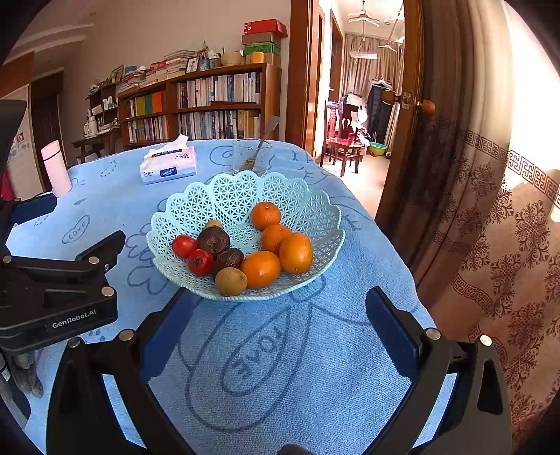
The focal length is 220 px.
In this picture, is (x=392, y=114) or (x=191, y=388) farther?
(x=392, y=114)

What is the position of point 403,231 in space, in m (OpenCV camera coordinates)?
(0.643, 0.013, 0.966)

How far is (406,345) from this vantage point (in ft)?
0.211

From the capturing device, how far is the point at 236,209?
0.309 m

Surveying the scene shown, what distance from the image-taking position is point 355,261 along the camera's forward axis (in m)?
0.225

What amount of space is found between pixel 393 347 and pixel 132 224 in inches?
14.28

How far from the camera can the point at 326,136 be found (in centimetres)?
264.7

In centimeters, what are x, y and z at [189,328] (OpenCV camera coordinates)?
(-8.2, 9.2, 17.4)

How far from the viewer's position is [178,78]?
114.2cm

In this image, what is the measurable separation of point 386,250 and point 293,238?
0.377ft

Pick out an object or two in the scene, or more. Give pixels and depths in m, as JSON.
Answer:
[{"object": "blue-clothed counter", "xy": [266, 357], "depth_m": 0.157}, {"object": "pale-blue lattice basket", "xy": [224, 196], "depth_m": 0.306}]

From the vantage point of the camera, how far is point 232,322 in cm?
18.3

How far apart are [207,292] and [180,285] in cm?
2.3

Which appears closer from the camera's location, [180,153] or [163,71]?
[180,153]

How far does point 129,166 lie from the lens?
467mm

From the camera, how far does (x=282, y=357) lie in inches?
6.15

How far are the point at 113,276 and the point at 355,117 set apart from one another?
10.422ft

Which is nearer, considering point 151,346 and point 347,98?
point 151,346
